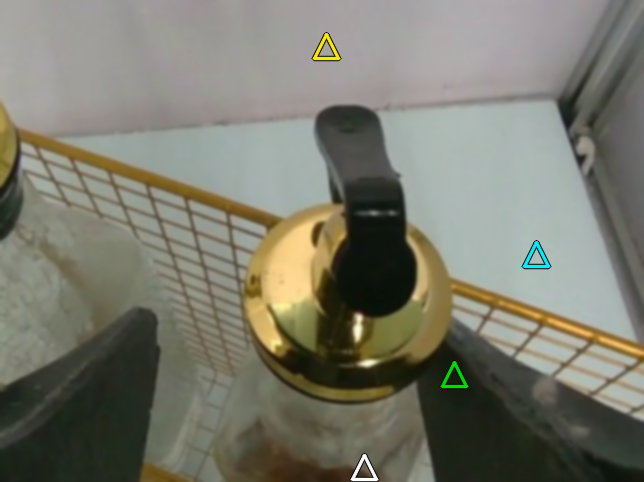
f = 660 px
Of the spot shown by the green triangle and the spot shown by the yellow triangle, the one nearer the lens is the spot shown by the green triangle.
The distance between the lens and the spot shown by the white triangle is 0.16 meters.
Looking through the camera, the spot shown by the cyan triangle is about 0.45 meters away.
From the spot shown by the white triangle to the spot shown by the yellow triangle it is 0.35 meters.
